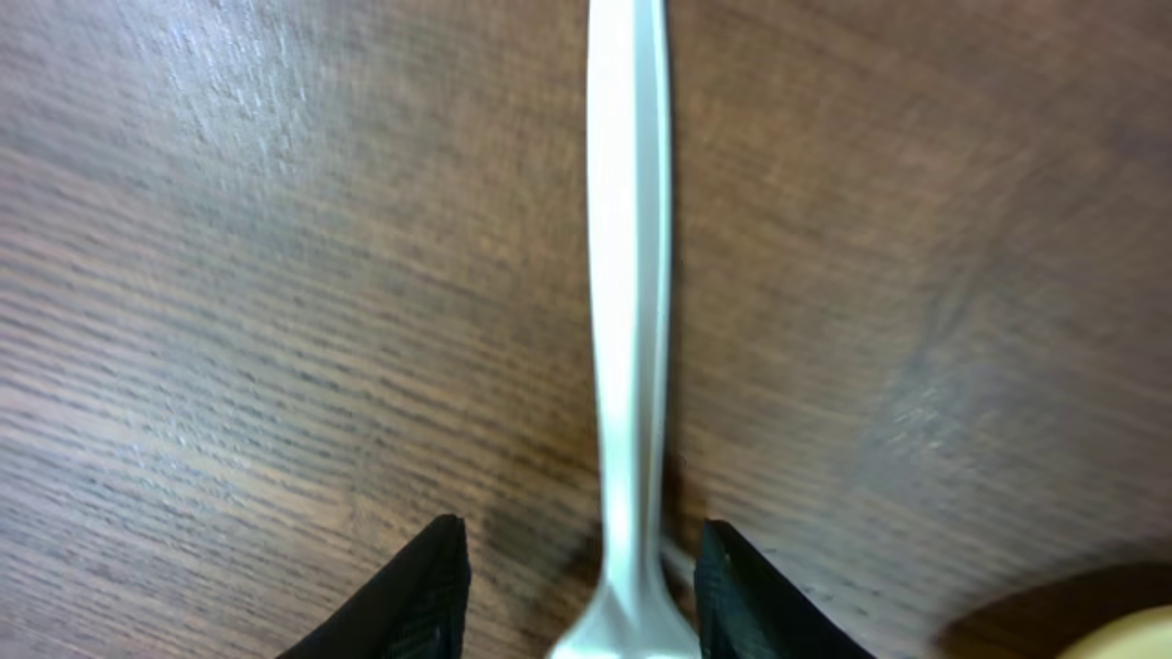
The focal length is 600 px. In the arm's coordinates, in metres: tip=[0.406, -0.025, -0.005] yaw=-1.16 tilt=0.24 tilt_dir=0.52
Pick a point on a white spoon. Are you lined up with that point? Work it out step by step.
White spoon: pixel (632, 625)
Going straight down, the gripper lands at: (580, 526)
Gap right in the picture ≈ 0.009 m
Gap up in the picture ≈ -0.017 m
Picture right, in the arm's axes = (cos(yaw), sin(yaw)) = (cos(-1.16), sin(-1.16)) = (0.399, -0.917)
Picture up, in the arm's axes = (-sin(yaw), cos(yaw)) = (0.917, 0.399)
Move = gap right * picture right + gap up * picture up = 0.009 * (0.399, -0.917) + (-0.017) * (0.917, 0.399) = (-0.012, -0.015) m
New position = tip + move = (0.406, -0.025) + (-0.012, -0.015) = (0.394, -0.040) m
Distance to move = sqrt((-0.012)^2 + (-0.015)^2) = 0.019 m
Lined up (within 0.02 m)? 0.019 < 0.02, so yes
